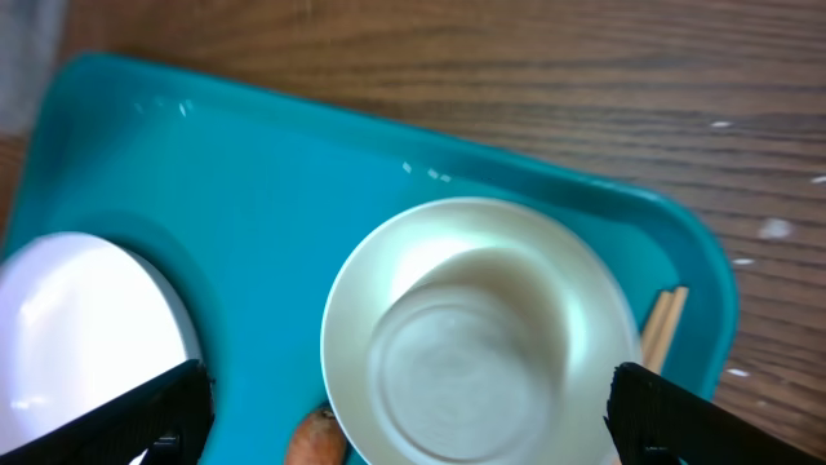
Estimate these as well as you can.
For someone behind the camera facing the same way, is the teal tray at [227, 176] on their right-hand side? No.
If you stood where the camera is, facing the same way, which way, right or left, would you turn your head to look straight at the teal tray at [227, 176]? Left.
